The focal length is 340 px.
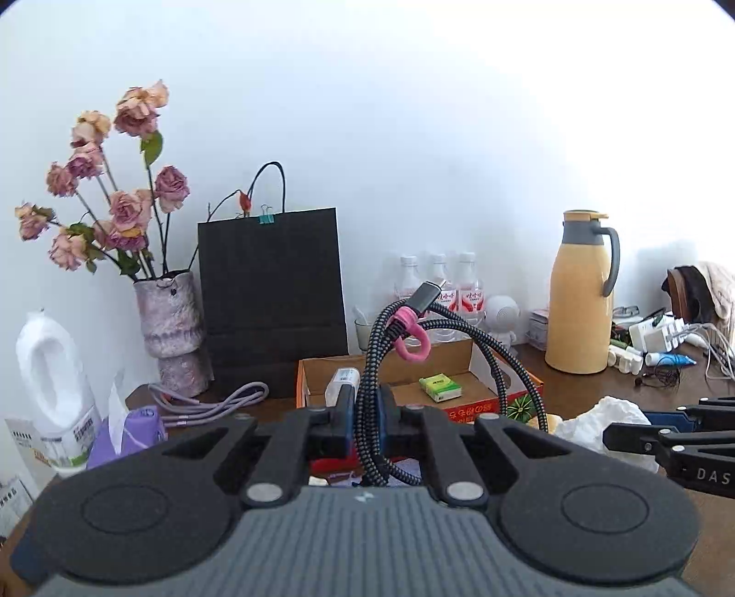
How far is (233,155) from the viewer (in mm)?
619

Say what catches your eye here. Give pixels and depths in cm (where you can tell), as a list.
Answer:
- tissue (602, 423): 18.5 cm
- box (487, 407)
- pink tie (409, 340)
- purple cable (221, 400)
- coiled black braided cable (474, 332)

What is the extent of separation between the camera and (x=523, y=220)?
2.385ft

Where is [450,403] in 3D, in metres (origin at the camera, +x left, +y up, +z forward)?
(-0.138, -0.157, 0.535)

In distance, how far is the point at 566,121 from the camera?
2.247 ft

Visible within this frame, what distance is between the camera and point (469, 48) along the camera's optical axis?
2.035 feet

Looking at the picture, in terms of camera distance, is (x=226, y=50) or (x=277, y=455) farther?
(x=226, y=50)

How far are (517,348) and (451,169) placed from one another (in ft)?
1.44

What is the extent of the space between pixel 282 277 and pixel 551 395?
20.20 inches

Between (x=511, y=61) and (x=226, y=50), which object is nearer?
(x=226, y=50)

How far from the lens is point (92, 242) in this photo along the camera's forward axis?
0.48 metres

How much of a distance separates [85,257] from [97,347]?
31.6cm

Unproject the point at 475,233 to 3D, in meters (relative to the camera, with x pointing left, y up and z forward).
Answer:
(-0.240, 0.164, 0.718)

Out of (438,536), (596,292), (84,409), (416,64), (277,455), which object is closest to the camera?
(438,536)

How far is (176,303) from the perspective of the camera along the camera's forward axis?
56.0 centimetres

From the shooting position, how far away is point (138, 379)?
0.67m

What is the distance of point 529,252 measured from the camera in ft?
2.44

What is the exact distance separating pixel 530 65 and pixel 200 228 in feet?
2.85
